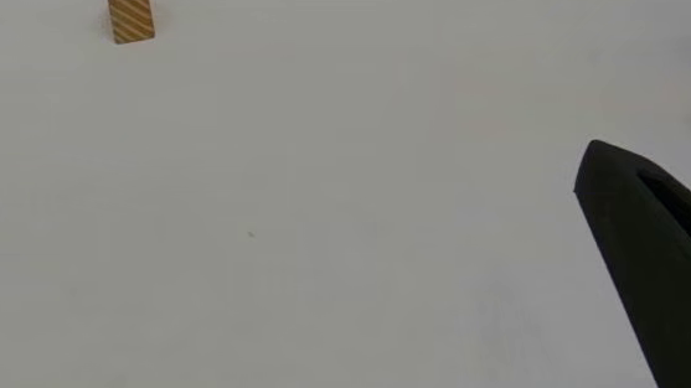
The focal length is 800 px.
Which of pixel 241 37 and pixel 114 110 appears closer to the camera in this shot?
pixel 114 110

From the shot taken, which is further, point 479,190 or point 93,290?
point 479,190

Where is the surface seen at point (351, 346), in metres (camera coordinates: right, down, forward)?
(0.001, 0.063, 0.332)

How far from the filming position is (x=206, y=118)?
430mm

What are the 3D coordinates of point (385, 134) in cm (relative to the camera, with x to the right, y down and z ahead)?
(1.9, -3.1, 42.3)

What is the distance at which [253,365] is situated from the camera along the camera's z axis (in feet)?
1.063

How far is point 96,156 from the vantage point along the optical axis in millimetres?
405

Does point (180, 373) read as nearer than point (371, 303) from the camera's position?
Yes

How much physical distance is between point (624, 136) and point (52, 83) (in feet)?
1.021

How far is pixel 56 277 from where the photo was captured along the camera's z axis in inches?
13.78

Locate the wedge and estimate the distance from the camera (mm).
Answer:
(130, 14), 474 mm

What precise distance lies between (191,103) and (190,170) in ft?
0.175

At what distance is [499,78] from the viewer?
457mm

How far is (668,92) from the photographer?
45.3 cm

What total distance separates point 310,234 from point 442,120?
0.347 ft

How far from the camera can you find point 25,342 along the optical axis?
0.325m

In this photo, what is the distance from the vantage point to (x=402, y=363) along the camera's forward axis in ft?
1.076

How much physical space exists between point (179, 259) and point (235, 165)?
0.214 ft
